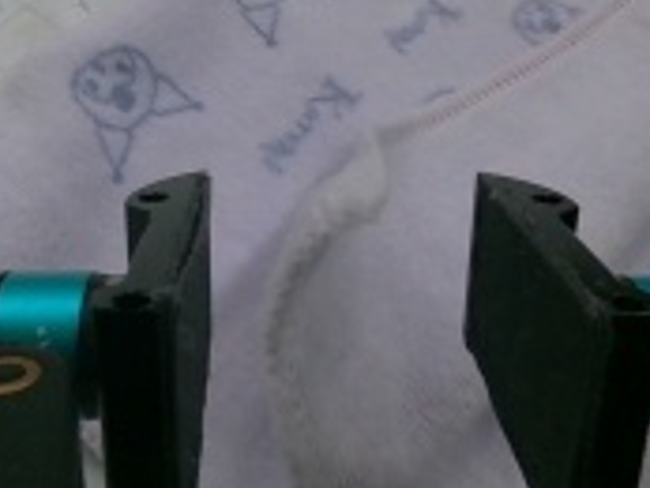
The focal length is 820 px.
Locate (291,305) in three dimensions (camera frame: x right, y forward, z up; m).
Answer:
(-0.006, 0.148, -0.011)

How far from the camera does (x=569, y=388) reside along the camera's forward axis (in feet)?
0.26

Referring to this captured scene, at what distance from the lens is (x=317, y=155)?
18.5 centimetres

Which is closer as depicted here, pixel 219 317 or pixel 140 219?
pixel 140 219

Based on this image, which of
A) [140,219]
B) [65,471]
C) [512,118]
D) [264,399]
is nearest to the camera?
[65,471]

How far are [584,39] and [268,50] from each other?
90 mm

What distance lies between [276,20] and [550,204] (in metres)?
0.12

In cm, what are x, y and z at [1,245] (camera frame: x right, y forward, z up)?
(-6.0, 14.8, 0.0)

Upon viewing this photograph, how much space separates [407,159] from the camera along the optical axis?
185mm

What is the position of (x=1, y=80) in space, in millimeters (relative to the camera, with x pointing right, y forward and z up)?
(-68, 167, 35)

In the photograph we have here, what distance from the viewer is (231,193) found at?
174 mm

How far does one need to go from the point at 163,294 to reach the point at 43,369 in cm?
1.2

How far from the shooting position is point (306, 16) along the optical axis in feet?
0.68

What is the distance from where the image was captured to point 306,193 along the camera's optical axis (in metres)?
0.17

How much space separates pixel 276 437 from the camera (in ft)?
0.45

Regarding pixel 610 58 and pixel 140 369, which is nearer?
pixel 140 369

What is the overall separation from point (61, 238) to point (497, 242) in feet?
0.30

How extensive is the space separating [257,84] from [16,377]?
0.432 ft

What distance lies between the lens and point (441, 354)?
154 mm

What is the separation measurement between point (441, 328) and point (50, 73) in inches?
3.81

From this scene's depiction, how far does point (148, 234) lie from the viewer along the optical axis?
0.286 ft

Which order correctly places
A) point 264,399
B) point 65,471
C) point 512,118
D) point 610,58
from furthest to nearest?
point 610,58
point 512,118
point 264,399
point 65,471
